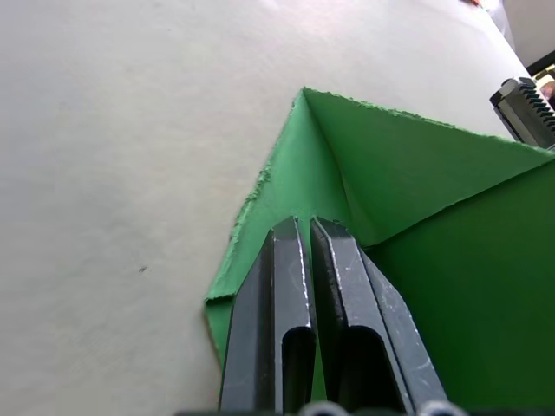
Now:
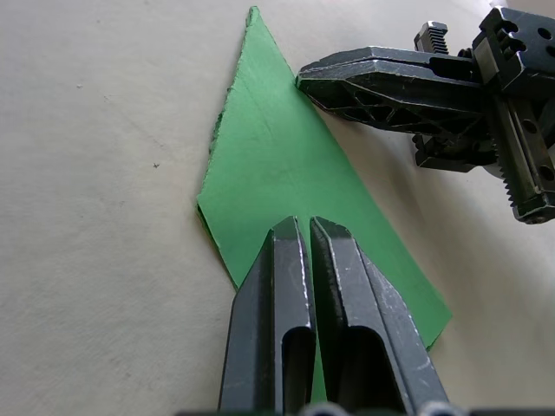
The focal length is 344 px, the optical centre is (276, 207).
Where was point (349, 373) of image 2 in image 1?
on the gripper
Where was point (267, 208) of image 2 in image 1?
hidden
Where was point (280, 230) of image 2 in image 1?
on the gripper
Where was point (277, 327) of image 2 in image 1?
on the gripper
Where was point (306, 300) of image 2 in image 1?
on the gripper
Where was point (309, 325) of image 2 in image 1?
on the gripper
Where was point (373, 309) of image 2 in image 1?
on the gripper
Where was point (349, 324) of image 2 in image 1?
on the gripper
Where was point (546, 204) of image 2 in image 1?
out of view
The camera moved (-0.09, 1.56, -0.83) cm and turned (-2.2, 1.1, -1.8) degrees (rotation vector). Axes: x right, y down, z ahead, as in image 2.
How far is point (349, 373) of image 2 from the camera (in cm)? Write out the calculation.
Match in image 1: it moves with the camera, so can't triangulate
Depth by eye ≈ 6.3 cm
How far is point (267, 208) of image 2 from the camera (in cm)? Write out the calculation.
Match in image 1: hidden, so can't triangulate
Depth by eye ≈ 10.9 cm
